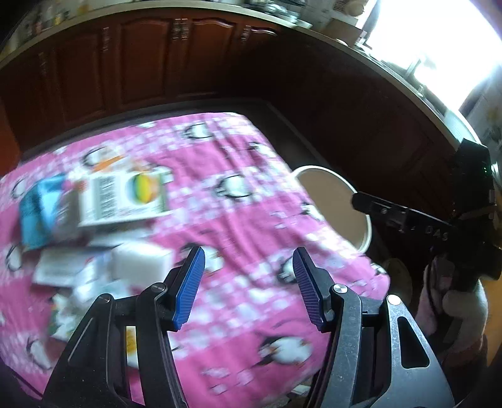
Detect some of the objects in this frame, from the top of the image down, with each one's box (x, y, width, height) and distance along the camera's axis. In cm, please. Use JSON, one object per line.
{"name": "pink penguin tablecloth", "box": [0, 113, 389, 295], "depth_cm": 16.0}
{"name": "round beige basin", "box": [292, 166, 80, 86], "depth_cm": 56.1}
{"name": "white cardboard box", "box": [79, 167, 93, 60], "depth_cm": 15.4}

